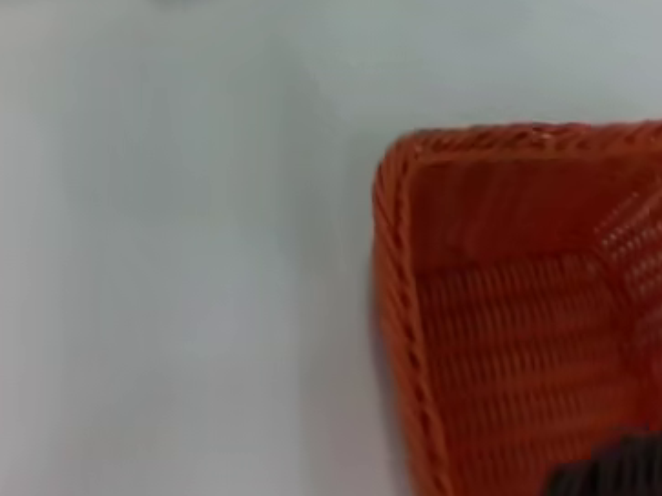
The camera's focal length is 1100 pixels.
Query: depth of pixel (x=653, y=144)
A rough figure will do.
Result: 52 cm
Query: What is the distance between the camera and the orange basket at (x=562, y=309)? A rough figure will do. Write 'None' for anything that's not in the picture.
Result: 55 cm
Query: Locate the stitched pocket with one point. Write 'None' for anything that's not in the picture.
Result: None
